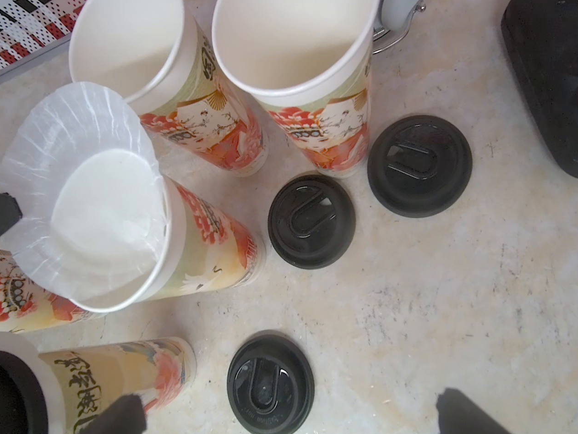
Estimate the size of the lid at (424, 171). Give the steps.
Real span: about 8.6 cm
Edge pixels: (384, 130), (454, 201)
Apparent span = sqrt((454 - 384)^2 + (201 - 130)^2) = 100 px
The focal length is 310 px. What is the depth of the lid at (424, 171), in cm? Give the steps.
Depth = focal length * real span / apparent span = 310 * 8.6 / 100 = 26.7 cm
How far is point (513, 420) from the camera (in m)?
0.247
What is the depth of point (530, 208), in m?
0.262
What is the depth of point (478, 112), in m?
0.283
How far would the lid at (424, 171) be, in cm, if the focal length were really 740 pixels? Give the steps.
Depth = focal length * real span / apparent span = 740 * 8.6 / 100 = 63.6 cm
